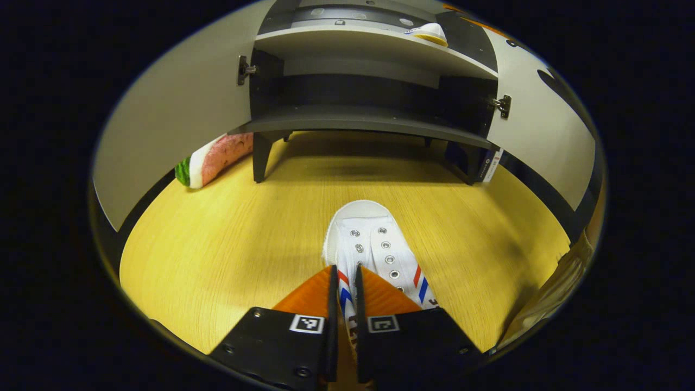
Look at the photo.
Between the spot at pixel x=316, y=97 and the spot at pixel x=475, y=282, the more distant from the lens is the spot at pixel x=316, y=97.
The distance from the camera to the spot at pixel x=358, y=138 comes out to 0.470 metres.
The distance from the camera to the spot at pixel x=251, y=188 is 0.264 metres.
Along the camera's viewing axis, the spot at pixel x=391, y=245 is 0.166 metres out.
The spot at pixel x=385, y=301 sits 0.087 metres from the camera.
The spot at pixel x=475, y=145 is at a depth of 0.236 metres.
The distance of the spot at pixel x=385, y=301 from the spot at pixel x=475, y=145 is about 0.313 metres.
